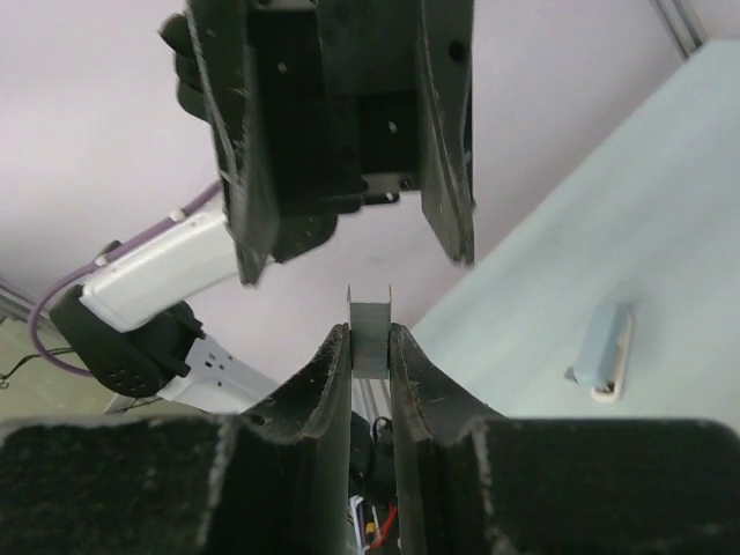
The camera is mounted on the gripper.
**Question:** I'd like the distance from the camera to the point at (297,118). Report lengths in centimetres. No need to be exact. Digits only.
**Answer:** 19

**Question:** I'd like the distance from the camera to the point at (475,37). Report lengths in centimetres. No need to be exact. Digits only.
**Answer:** 66

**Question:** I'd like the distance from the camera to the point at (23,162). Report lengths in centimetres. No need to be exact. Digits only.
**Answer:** 67

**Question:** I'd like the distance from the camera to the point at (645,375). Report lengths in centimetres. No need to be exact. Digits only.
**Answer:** 45

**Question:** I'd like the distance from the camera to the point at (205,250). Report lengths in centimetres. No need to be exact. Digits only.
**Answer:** 36

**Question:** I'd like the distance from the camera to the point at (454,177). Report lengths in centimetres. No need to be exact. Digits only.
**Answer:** 16

